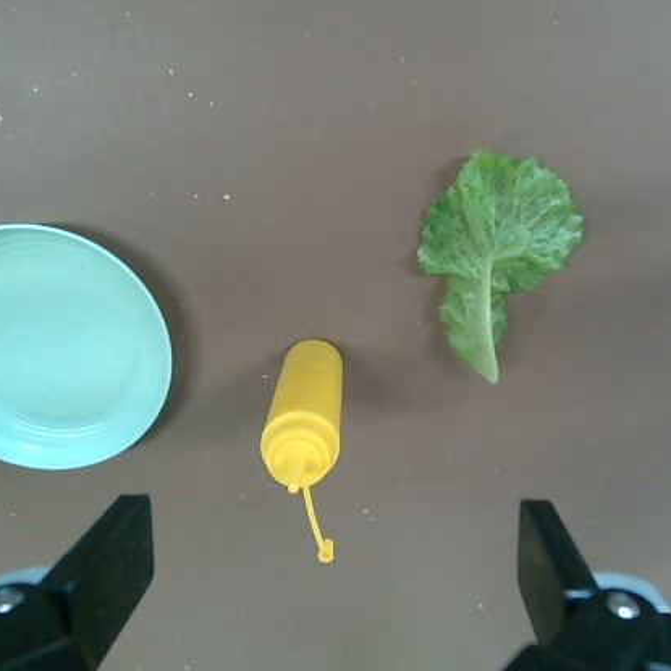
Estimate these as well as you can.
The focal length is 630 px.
Input: Making a two-panel strip of the lettuce leaf and the mustard bottle at [301, 432] arranged as they are in the photo, which panel goes on the left, the lettuce leaf or the mustard bottle at [301, 432]?
Output: the mustard bottle
Input: Setting something down next to the mustard bottle at [301, 432] but not between the mustard bottle at [301, 432] and the lettuce leaf, which side of the mustard bottle at [301, 432] should it go, right or left?
Output: left
Input: When handing tools across in bottom-to-top image order, which of the mustard bottle at [301, 432] or the lettuce leaf passes over last?
Output: the lettuce leaf
Input: If the image were cropped to keep only x < width / 2, would the mint-green plate at [34, 338] be cut out?
Output: no
Input: If the robot shifts sideways to the camera's right, does it go toward or away from the mint-green plate at [34, 338]?
Output: away from
